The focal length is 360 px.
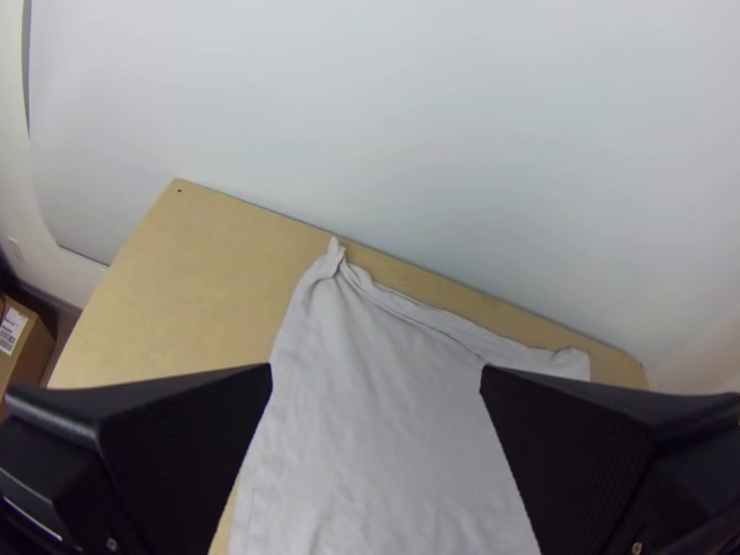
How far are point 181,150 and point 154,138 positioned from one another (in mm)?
54

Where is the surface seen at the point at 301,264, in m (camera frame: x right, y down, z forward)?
(-0.099, -0.019, 0.512)

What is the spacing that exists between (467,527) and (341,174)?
519mm

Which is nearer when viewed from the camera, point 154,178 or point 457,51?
point 457,51

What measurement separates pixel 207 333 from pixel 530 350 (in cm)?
54.5

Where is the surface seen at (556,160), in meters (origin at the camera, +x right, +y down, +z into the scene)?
(0.271, -0.172, 0.447)

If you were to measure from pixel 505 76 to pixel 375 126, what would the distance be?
0.600 ft

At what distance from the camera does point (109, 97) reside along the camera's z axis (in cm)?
39.1

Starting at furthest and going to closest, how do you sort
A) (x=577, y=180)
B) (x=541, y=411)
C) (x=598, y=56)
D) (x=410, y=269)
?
(x=410, y=269)
(x=577, y=180)
(x=598, y=56)
(x=541, y=411)

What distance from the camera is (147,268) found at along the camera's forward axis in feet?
1.31

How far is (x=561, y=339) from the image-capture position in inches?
26.35

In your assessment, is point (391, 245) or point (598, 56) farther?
point (391, 245)

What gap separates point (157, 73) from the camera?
373mm

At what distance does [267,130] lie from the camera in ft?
1.47

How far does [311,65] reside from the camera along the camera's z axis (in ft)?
1.24

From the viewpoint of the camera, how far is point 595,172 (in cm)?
45.0

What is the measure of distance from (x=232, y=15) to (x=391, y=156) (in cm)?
29.2

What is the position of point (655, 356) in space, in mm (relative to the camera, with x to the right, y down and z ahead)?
(949, 260, 878)

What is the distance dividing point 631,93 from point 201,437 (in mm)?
562

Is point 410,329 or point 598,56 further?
point 410,329

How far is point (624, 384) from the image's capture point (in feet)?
2.25

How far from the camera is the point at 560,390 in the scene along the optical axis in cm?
6.6

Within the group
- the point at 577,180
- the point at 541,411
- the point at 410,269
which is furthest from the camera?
the point at 410,269
